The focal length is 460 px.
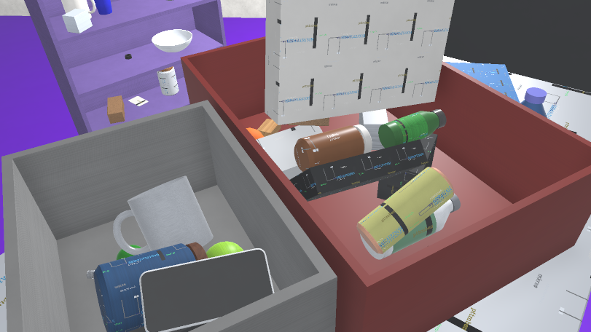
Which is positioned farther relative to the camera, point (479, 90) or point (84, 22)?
point (84, 22)

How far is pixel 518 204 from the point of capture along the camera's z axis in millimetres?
533

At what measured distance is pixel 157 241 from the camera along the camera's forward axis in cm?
63.2

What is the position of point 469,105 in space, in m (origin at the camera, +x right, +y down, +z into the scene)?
(0.298, -0.104, 0.785)

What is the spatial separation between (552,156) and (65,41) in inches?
63.10

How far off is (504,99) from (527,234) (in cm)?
23.5

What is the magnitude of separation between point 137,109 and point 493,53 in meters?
1.511

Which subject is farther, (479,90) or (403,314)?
(479,90)

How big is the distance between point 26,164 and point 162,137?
0.626ft

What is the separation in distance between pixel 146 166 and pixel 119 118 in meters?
1.375

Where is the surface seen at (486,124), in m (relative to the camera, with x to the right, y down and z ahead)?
(0.318, -0.070, 0.765)

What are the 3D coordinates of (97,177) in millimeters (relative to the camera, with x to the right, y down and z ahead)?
(-306, 18, 712)

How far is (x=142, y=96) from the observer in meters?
2.178

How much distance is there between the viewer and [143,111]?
2076mm

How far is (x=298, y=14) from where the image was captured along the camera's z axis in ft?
2.084

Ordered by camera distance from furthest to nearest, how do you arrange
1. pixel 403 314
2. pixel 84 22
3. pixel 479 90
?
pixel 84 22, pixel 479 90, pixel 403 314

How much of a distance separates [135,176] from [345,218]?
0.348 m

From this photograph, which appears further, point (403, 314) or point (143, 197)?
point (143, 197)

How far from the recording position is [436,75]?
79.9 cm

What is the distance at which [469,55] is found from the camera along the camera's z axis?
4.219 ft

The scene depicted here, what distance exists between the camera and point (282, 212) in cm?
53.7

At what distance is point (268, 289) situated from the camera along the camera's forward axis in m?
0.515

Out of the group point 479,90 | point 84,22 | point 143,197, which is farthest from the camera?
point 84,22
